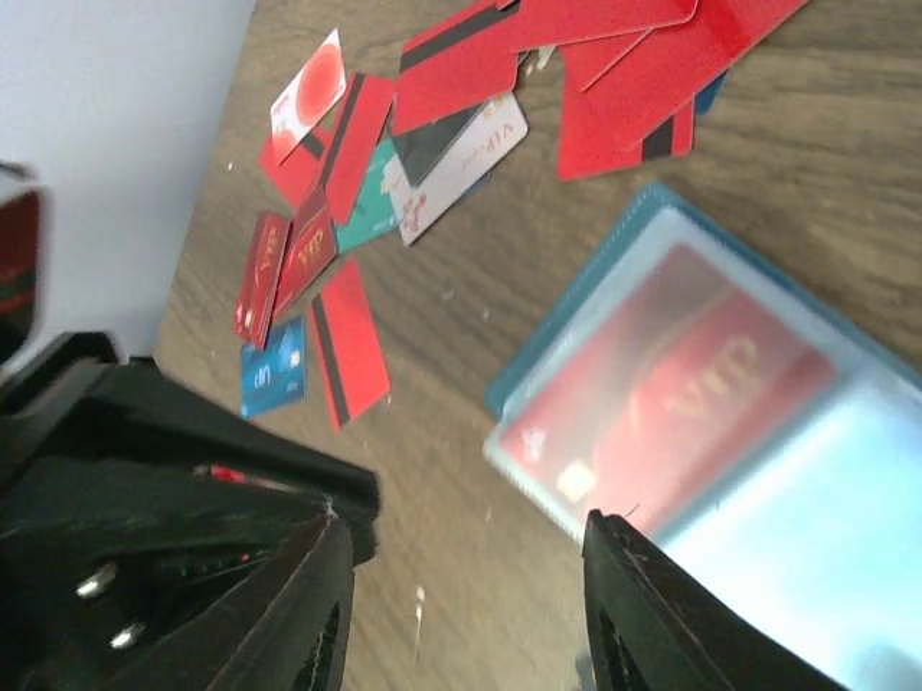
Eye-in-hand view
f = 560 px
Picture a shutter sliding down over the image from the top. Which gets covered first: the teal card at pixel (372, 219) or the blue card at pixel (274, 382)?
the teal card
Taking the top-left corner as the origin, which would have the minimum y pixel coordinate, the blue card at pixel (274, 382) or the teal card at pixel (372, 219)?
the teal card
